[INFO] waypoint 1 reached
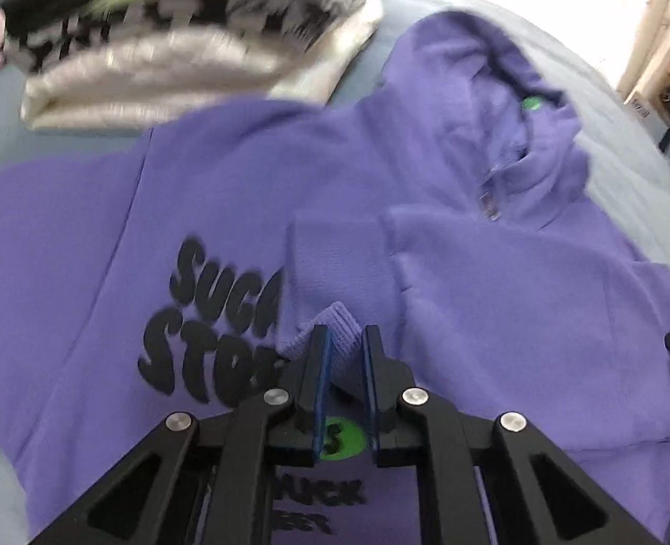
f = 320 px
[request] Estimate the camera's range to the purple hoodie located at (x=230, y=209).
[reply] I'd estimate 167 millimeters.
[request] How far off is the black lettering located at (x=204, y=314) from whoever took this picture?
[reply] It's roughly 143 millimeters from the lens.
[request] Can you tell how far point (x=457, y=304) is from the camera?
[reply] Close to 165 millimeters.
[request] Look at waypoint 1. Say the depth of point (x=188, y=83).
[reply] Depth: 178 millimeters.
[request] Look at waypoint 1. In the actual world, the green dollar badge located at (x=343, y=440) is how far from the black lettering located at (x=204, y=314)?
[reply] Just about 85 millimeters.
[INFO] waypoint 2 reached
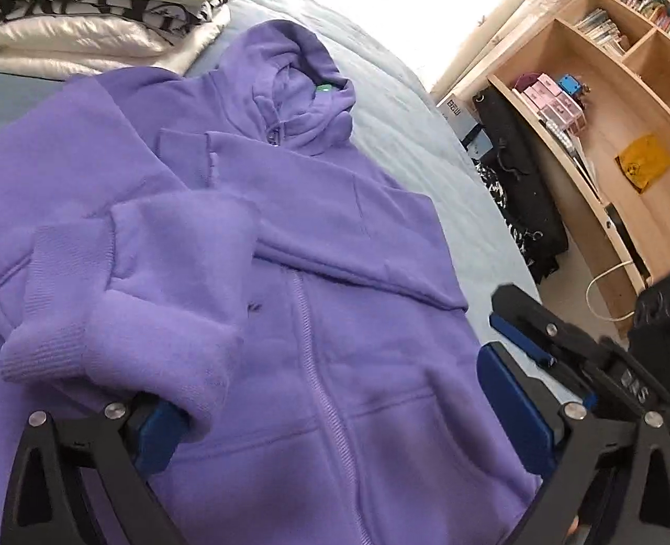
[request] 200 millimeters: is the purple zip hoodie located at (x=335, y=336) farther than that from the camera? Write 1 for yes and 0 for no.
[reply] 1
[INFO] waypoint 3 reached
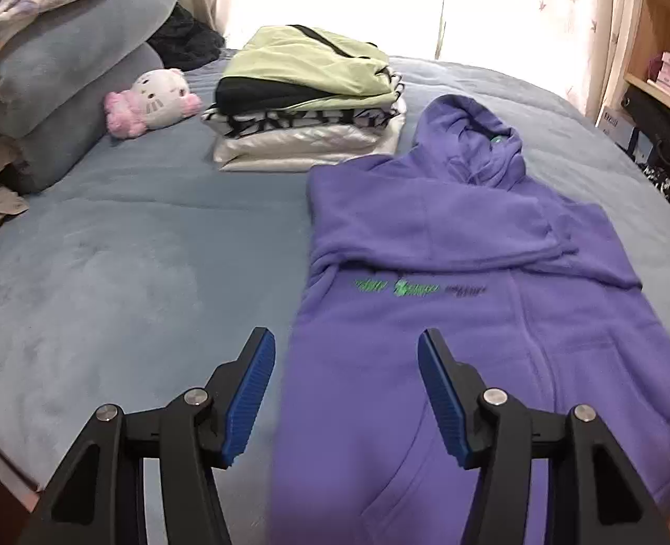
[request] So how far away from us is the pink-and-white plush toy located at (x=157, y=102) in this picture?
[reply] The depth is 612 millimeters.
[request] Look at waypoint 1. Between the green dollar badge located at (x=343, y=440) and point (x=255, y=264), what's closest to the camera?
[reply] The green dollar badge located at (x=343, y=440), by the look of it.
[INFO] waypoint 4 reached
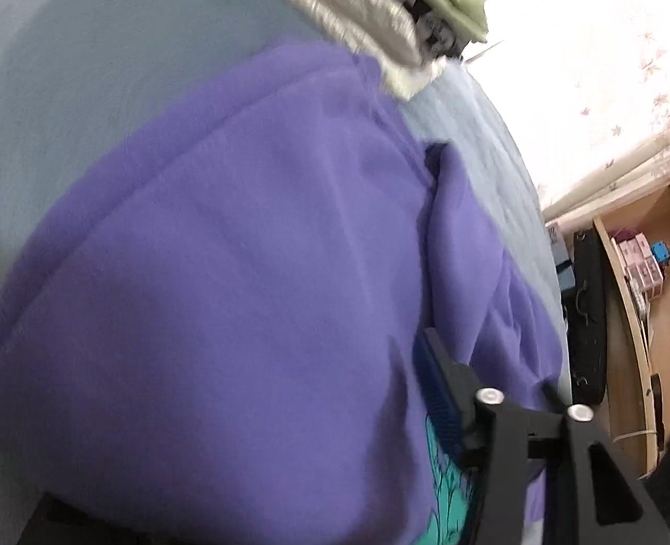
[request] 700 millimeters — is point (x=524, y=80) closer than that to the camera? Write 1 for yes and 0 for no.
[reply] 0
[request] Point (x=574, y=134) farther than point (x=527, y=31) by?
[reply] by 233 millimeters
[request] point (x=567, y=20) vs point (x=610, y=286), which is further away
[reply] Point (x=610, y=286), it's more distant.
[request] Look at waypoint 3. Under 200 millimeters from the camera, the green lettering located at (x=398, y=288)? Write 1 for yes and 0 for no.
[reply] 0
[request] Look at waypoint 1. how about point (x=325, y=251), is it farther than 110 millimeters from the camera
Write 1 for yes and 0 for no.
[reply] 1
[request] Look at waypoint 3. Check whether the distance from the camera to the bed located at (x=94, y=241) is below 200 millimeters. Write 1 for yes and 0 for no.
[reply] 0
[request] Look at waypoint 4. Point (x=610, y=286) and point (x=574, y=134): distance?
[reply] Estimated: 797 millimeters.
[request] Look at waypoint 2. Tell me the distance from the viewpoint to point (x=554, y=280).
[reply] Looks like 1353 millimeters.
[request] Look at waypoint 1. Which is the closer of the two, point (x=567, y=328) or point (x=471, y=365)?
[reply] Point (x=471, y=365) is nearer the lens.
